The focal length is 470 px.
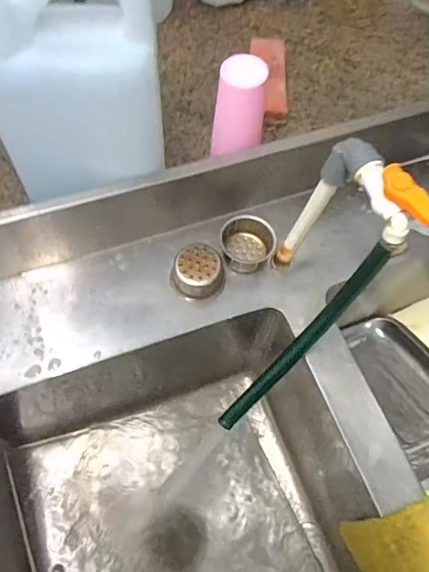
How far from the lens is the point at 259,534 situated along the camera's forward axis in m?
0.776

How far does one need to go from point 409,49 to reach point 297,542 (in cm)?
87.9

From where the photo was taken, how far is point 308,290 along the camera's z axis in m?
0.643

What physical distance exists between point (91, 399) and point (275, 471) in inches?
13.88

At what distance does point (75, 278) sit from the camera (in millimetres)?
647

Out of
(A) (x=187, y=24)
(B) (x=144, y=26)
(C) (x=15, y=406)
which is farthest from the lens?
(A) (x=187, y=24)

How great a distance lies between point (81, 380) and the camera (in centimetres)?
84.4

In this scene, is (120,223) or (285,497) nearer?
(120,223)

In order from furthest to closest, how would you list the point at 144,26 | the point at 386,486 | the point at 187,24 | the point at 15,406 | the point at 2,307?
1. the point at 187,24
2. the point at 15,406
3. the point at 2,307
4. the point at 386,486
5. the point at 144,26

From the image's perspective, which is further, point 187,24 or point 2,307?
point 187,24

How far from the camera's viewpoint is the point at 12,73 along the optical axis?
1.465ft

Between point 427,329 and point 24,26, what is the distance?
2.518 feet

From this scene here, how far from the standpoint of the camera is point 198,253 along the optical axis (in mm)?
625

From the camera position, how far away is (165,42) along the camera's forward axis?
32.57 inches

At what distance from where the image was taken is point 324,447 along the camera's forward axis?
829 mm

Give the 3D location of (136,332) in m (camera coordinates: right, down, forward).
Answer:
(-0.102, 0.060, 0.609)

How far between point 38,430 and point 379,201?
2.250 feet

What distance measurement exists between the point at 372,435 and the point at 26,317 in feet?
1.520

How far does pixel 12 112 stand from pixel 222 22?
0.548 meters

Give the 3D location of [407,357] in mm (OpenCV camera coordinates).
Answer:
(336, 124, 829)

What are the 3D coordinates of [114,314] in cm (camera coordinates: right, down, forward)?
(-13.3, 3.8, 61.7)

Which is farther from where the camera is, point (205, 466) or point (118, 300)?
point (205, 466)

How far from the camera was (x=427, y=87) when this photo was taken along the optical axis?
2.617 ft
